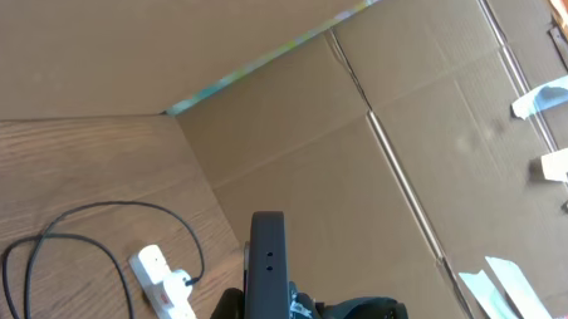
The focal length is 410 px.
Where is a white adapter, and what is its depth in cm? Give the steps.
Position in the image: (165, 288)
Endpoints: (155, 309), (191, 289)
Size in pixels = √((191 - 155)² + (309 - 289)²) = 41 px
True size ≈ 6.6 cm
Depth = focal length · true size / size in pixels = 410 · 6.6 / 41 = 66.0 cm
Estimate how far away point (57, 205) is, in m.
0.59
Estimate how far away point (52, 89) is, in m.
0.56
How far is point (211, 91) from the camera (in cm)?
101.9
